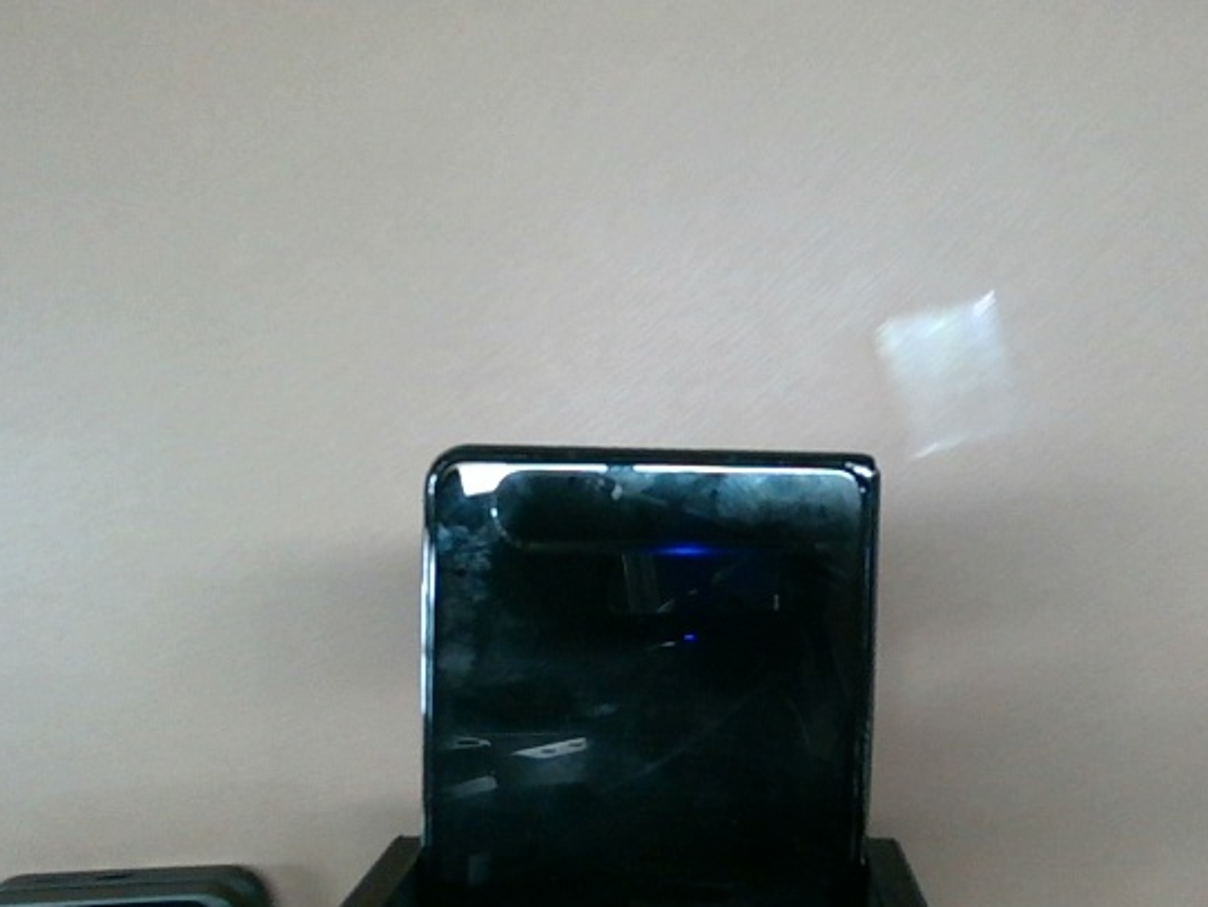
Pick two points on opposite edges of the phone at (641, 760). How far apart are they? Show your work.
Real span: about 6.8 cm
Endpoints: (426, 756), (868, 766)
Apparent span = sqrt((868 - 426)^2 + (766 - 756)^2) = 442 px
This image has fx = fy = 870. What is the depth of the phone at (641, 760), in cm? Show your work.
Depth = focal length * real span / apparent span = 870 * 6.8 / 442 = 13.4 cm
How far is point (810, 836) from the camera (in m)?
0.133
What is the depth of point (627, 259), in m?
0.189
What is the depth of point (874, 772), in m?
0.198
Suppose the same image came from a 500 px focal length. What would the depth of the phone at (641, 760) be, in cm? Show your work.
Depth = focal length * real span / apparent span = 500 * 6.8 / 442 = 7.7 cm
